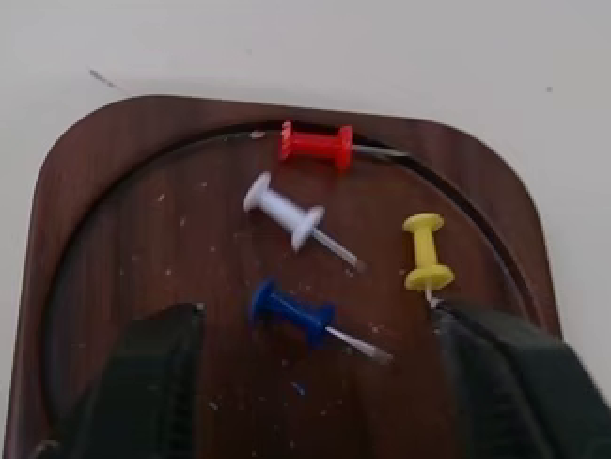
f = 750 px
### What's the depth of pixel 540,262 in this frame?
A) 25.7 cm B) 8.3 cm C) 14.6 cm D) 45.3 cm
C

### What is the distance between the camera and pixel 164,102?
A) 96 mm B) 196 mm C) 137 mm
C

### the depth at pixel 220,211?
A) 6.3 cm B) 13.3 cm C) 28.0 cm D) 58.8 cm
B

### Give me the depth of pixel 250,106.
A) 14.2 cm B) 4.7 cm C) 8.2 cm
A

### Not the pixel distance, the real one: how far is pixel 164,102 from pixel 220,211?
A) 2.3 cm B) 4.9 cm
A

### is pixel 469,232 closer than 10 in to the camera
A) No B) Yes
B

